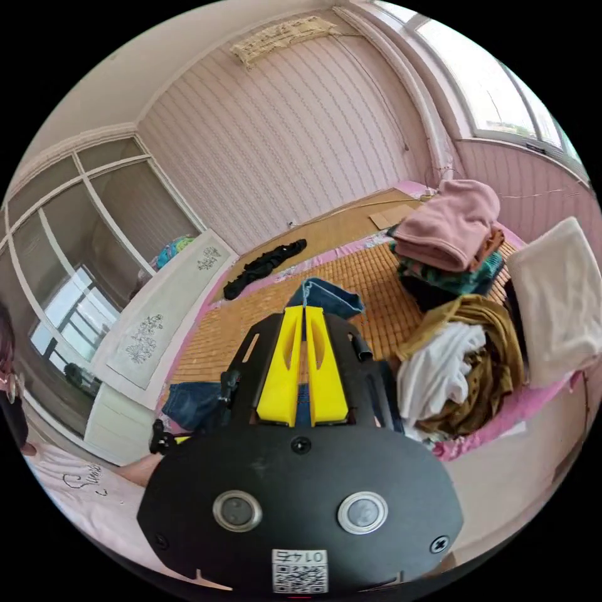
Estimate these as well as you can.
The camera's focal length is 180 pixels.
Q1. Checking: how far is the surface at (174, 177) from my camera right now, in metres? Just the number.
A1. 1.32

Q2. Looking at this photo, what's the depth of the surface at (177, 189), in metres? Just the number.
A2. 1.42

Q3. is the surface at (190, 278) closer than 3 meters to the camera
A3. yes

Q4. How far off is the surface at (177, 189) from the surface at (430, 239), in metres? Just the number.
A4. 2.35

